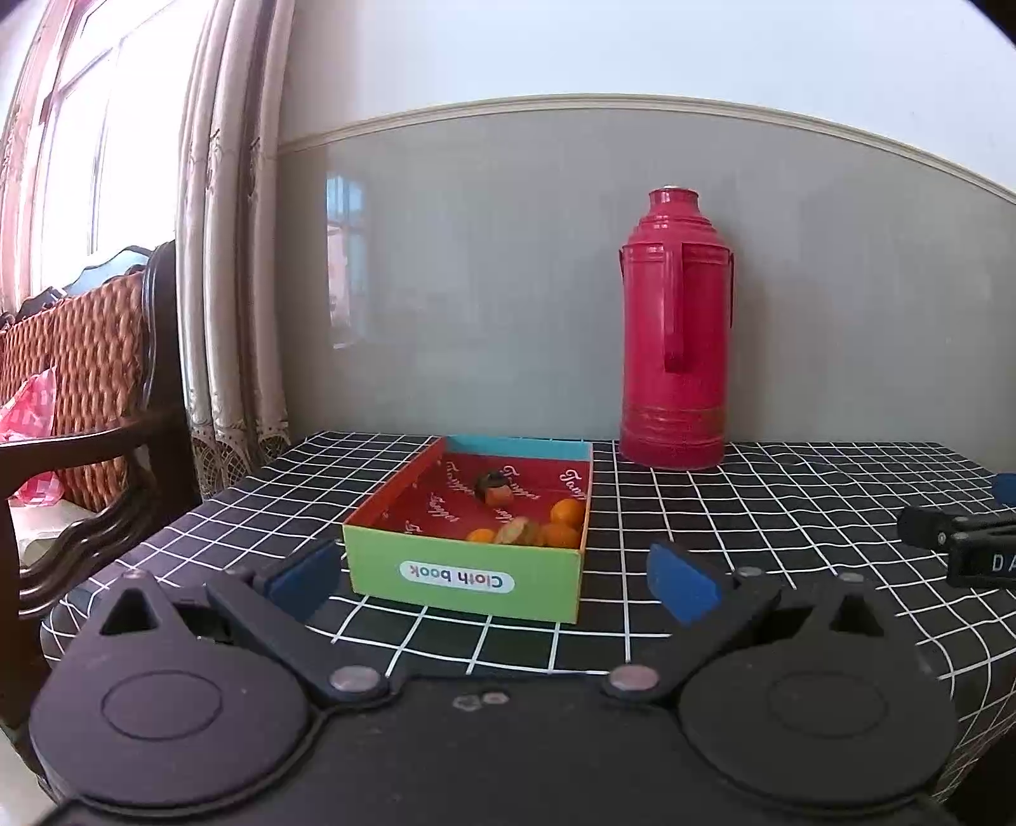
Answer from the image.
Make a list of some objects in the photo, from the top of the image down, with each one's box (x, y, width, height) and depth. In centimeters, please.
- beige curtain: [177, 0, 118, 496]; 67.2 cm
- red thermos flask: [620, 187, 113, 283]; 48.0 cm
- green cardboard box: [344, 436, 248, 187]; 29.7 cm
- orange fruit: [550, 498, 35, 32]; 40.4 cm
- orange fruit: [540, 522, 41, 27]; 35.1 cm
- orange fruit: [465, 527, 31, 16]; 35.5 cm

